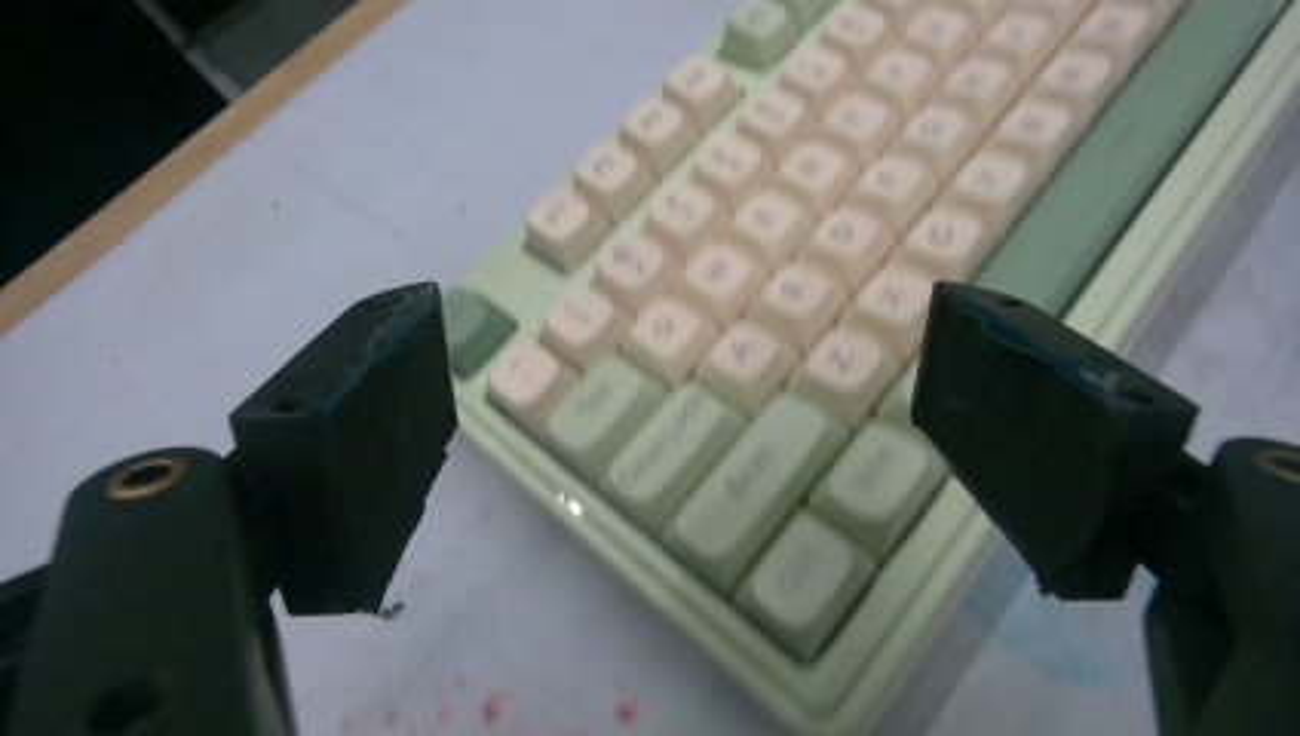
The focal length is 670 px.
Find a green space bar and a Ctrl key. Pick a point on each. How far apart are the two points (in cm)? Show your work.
Green space bar: pixel (1062, 237), depth ~ 13.8 cm
Ctrl key: pixel (814, 571), depth ~ 11.8 cm
Difference across the image ~ 8.5 cm
Depth difference = 13.8 - 11.8 = 2.0 cm
Straight-line distance = sqrt(difference across the image**2 + depth difference**2) = sqrt(8.5**2 + 2.0**2) = 8.7 cm
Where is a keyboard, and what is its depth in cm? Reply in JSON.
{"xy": [887, 145], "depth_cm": 16.8}
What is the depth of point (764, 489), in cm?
12.7
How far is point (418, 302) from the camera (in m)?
0.096
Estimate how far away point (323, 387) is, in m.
0.073
